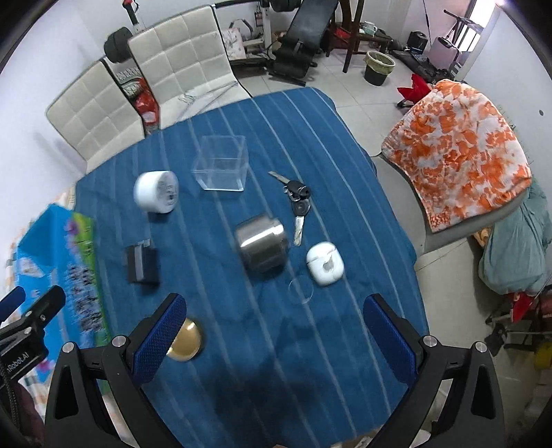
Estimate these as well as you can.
please estimate depth for the bin @ column 380, row 67
Use inches.
Answer: 43.6 inches
camera to the black charger @ column 142, row 264 distance pls
Use inches.
Answer: 10.0 inches
Find the depth of the gold disc @ column 185, row 339. Use inches.
Answer: 10.0 inches
Work out how far pixel column 263, row 401 is from the white roll @ column 157, row 193. Use inches.
Answer: 13.6 inches
How far off is the white roll @ column 157, row 193 from whoever took this picture? Use inches.
Answer: 10.7 inches
